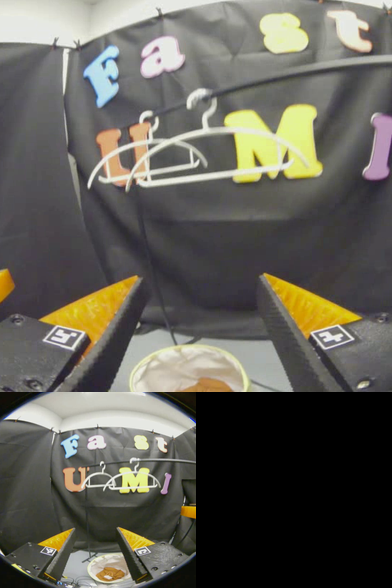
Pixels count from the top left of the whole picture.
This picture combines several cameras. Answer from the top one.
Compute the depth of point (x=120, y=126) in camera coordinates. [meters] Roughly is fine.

~1.01 m

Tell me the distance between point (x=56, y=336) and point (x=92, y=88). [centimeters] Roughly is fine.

~132 cm

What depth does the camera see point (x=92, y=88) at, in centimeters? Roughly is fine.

~104 cm

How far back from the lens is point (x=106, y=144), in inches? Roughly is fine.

~41 in

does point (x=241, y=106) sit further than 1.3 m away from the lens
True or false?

false

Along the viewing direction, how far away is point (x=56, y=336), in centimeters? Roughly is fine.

~6 cm

